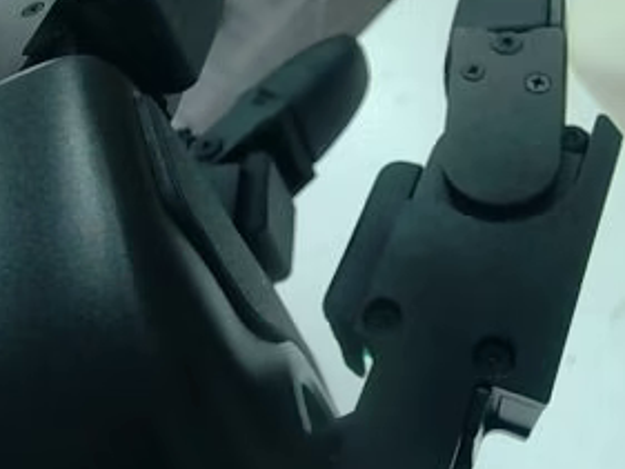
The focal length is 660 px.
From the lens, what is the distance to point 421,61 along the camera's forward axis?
0.462 metres

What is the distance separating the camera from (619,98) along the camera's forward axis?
15.5cm

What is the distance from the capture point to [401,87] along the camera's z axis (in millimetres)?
464

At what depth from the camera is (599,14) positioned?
0.502ft

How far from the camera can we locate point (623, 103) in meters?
0.156

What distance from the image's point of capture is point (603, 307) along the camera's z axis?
279mm

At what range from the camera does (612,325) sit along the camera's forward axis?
0.273 meters
